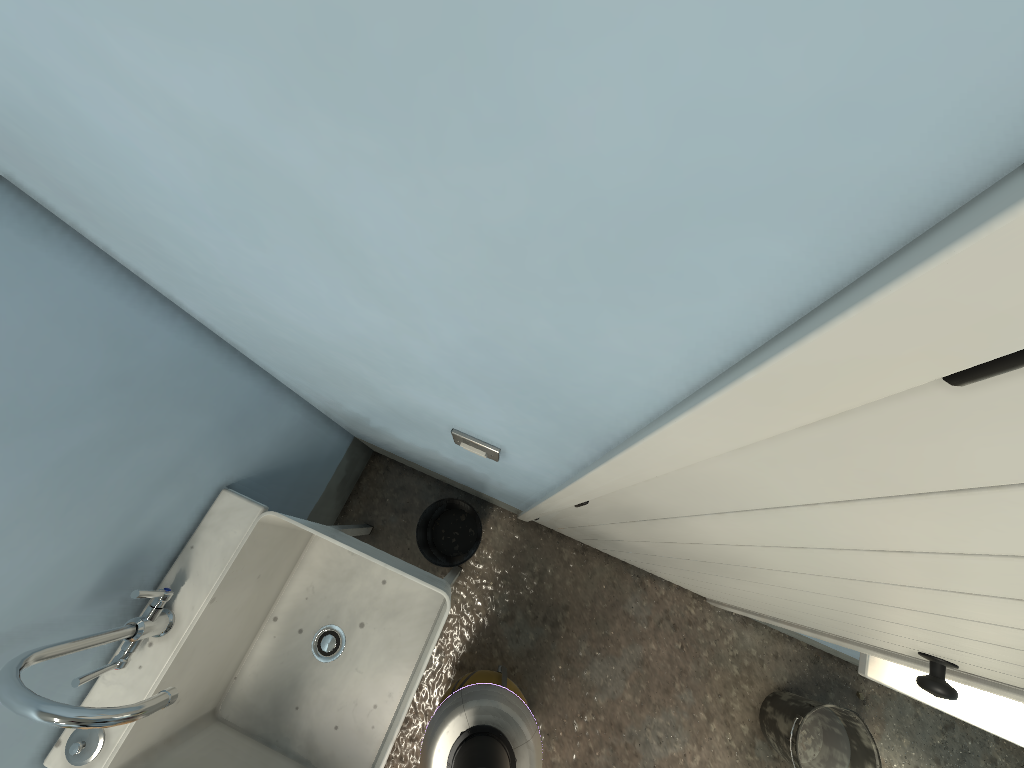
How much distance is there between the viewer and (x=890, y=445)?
230mm

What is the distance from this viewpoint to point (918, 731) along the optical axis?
1.62 m

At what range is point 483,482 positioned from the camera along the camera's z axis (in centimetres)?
121.3

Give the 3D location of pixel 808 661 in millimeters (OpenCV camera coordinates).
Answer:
(1189, 1113, 1678)

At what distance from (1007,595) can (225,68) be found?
653 millimetres

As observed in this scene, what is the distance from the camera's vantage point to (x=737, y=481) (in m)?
0.38

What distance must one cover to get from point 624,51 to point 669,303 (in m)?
0.11

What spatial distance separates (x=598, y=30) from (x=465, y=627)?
188.3 centimetres

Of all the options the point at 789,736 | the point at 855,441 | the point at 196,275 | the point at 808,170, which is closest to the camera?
the point at 808,170

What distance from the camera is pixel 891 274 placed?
5.09 inches

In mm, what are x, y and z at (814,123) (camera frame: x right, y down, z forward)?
(79, -68, 110)

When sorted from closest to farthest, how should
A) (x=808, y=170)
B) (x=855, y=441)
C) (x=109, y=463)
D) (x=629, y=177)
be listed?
(x=808, y=170) < (x=629, y=177) < (x=855, y=441) < (x=109, y=463)

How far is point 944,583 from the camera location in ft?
1.29

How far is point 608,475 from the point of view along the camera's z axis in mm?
478

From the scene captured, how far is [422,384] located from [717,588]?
1.18m

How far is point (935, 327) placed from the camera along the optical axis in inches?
5.24

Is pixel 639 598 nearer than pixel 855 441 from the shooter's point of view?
No

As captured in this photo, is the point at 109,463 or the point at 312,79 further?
the point at 109,463

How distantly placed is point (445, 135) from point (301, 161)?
0.10 m

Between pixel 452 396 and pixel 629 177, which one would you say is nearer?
pixel 629 177

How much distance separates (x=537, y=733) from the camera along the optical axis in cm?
126.1

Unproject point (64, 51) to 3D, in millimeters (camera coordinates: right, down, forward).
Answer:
(-225, -167, 211)

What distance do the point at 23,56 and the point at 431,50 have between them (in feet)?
0.89
